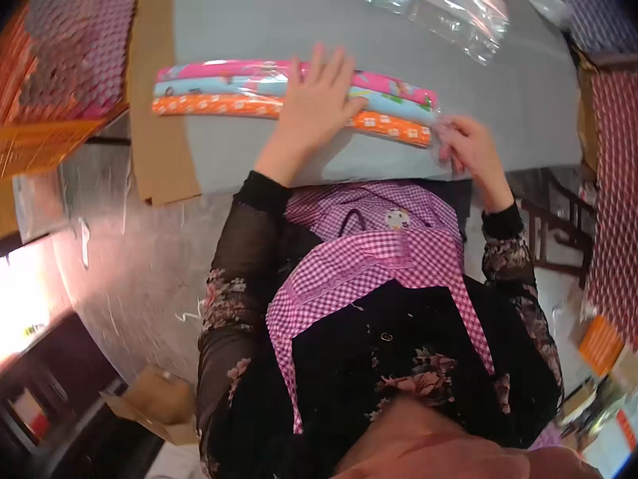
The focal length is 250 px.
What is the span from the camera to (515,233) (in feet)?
0.97

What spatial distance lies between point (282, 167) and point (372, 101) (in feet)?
0.52

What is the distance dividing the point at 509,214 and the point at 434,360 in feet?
0.92

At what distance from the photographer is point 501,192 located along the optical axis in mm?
255

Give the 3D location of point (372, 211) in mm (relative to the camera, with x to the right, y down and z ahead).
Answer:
(86, -45, 390)

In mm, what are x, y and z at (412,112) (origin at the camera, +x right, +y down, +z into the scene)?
(132, -181, 299)

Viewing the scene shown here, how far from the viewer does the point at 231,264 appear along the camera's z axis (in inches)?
12.10

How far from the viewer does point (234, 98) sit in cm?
30.9

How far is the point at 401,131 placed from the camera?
310mm

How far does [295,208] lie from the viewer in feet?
1.34

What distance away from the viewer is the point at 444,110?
0.971ft

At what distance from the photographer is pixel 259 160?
302mm

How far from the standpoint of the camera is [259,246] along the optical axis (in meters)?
0.30

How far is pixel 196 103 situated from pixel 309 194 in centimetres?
25.5

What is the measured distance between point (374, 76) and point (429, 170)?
6.75 inches

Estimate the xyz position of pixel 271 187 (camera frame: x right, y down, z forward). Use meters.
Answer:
(-0.060, -0.066, 0.306)
